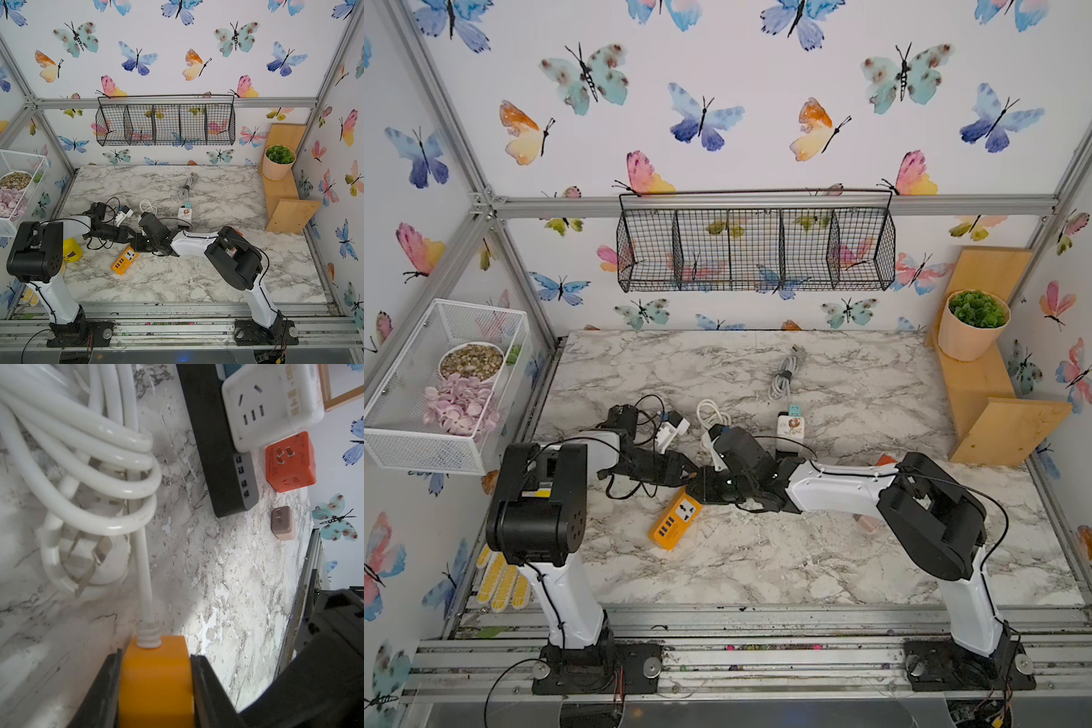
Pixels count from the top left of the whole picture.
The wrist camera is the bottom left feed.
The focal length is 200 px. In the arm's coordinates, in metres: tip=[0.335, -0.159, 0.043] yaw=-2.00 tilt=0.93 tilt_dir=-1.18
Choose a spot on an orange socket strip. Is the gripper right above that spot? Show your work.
Orange socket strip: at (156, 679)
Going straight down, the gripper lands at: (115, 648)
Offset right in the image ≈ -0.013 m (measured parallel to the ground, though from here the point appears right of the landing spot)
Offset up in the image ≈ 0.002 m
Image right, in the arm's axes = (cos(yaw), sin(yaw)) = (cos(-2.00), sin(-2.00)) = (-0.416, -0.909)
Image up, in the arm's axes = (-sin(yaw), cos(yaw)) = (0.909, -0.416)
Move = offset right × image right + offset up × image up = -0.013 × (-0.416, -0.909) + 0.002 × (0.909, -0.416) = (0.007, 0.011) m
Target = tip + move = (0.335, -0.159) + (0.007, 0.011) = (0.342, -0.148) m
Length of the move = √(0.007² + 0.011²) = 0.013 m
Lined up (within 0.02 m)? 0.013 < 0.02, so yes
